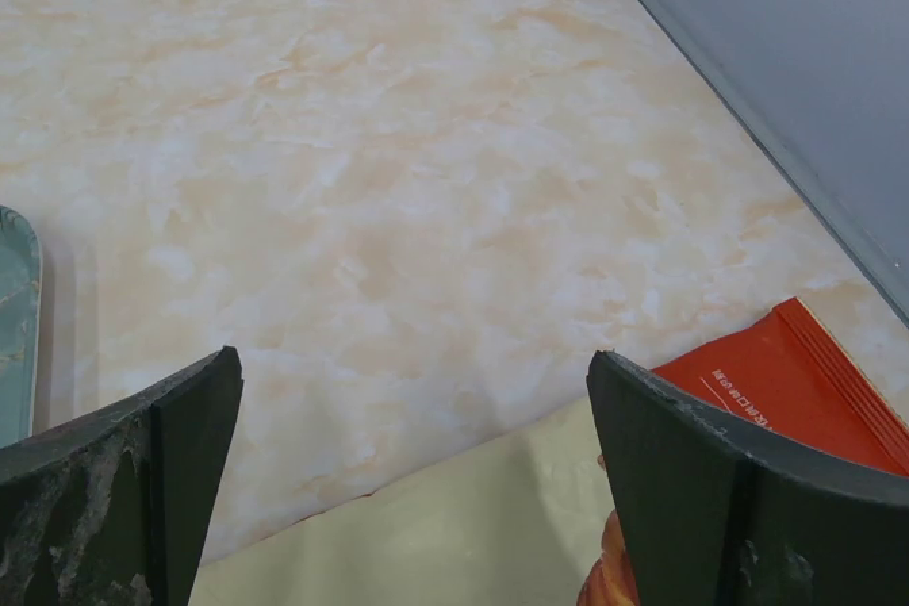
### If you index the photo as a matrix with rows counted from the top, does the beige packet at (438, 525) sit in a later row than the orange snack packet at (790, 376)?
yes

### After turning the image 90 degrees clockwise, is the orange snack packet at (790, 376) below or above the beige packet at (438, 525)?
below

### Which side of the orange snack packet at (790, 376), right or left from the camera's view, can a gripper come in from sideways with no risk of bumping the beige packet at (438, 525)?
right

